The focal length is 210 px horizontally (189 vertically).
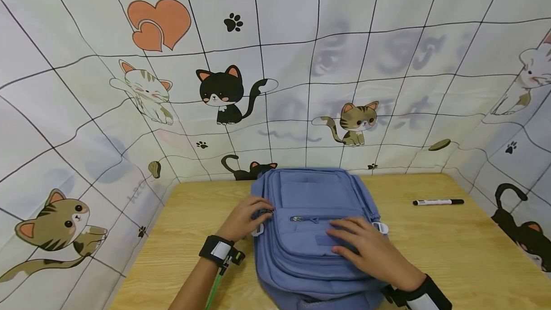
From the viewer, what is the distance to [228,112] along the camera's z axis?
0.554 meters

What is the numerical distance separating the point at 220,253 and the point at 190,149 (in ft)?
1.139

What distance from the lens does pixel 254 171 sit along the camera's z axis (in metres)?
0.776

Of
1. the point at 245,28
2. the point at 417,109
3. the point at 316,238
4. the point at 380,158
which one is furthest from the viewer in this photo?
the point at 380,158

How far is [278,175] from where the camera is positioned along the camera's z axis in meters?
0.665

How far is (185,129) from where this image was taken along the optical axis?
586mm

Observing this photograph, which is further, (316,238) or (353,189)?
(353,189)

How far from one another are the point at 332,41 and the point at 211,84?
0.952 feet

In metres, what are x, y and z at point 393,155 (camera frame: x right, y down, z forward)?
(0.395, 0.002, 0.725)

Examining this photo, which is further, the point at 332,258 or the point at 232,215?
the point at 232,215

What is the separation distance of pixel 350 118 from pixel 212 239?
0.503m

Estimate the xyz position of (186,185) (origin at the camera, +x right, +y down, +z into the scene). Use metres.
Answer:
(-0.330, 0.127, 0.793)

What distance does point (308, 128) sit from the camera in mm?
647

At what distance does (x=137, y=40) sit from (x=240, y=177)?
536 millimetres

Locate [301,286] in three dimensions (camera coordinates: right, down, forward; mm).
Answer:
(50, 287, 426)

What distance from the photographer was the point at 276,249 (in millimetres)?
489

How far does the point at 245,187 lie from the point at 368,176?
17.85 inches

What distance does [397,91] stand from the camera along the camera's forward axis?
1.848 feet

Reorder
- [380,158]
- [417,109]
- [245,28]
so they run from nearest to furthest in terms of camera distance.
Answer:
[245,28] → [417,109] → [380,158]

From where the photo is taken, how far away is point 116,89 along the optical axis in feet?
1.651

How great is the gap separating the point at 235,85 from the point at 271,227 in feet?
1.306

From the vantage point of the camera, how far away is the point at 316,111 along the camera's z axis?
0.600 metres

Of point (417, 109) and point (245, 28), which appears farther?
point (417, 109)
